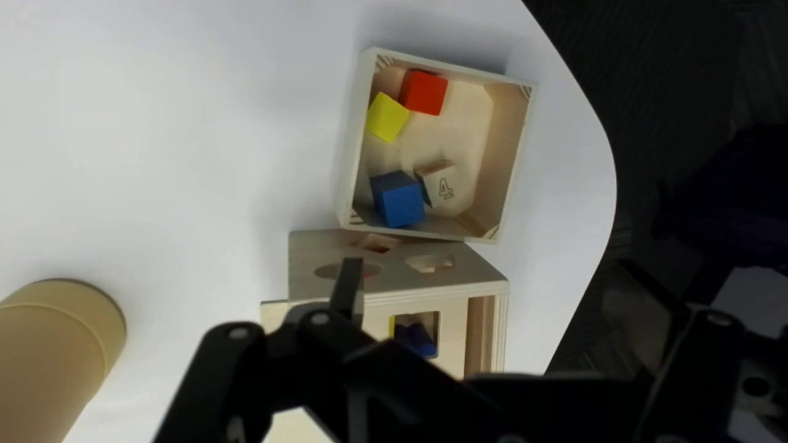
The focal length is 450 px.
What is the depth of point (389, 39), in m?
0.372
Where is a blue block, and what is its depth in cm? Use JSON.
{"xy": [395, 186], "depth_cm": 36.3}
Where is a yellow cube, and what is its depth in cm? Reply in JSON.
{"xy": [386, 112], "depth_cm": 35.4}
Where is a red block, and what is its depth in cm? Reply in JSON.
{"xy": [422, 91], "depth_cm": 35.8}
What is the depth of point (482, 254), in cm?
44.6
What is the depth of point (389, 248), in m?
0.356
